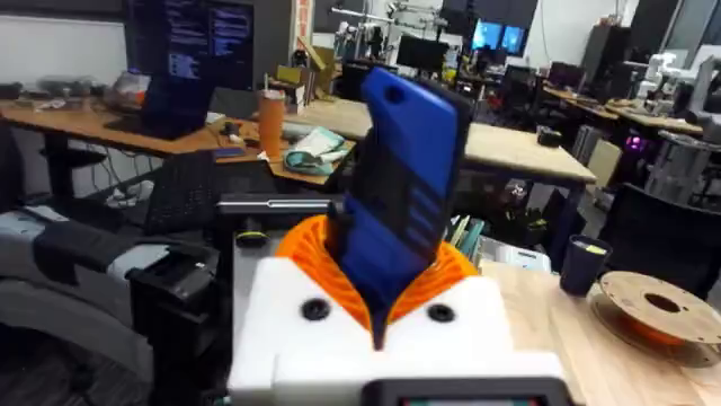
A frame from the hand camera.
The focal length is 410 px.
How far from pixel [497, 60] is pixel [130, 272], in m? Tell me briefly.
Answer:
Close to 6.70 m.
Distance from pixel [647, 212] to pixel [513, 91], in m? Tell me briefly.
Answer:
Estimated: 4.53 m.
Quick sanity check: pixel [288, 106] more than 1.3 m out from the camera?
Answer:
Yes
From where the camera stands, is pixel [647, 212] or pixel [513, 91] closer? Tell me briefly.
Answer:
pixel [647, 212]
Relative to the camera, is pixel [497, 60] farther off than pixel [130, 272]?
Answer:
Yes
For this image, determine the depth of pixel [65, 80]. Give it in m. Tell me briefly.
Answer:
Maybe 2.07 m.
